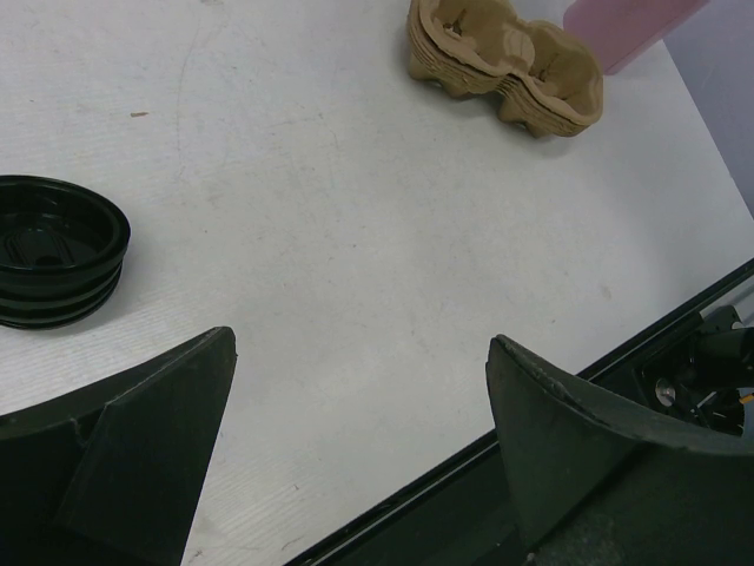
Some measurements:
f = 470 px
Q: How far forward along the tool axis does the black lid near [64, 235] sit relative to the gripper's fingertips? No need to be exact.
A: Still 123 mm.
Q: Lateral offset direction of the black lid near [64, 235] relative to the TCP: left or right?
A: Confirmed: left.
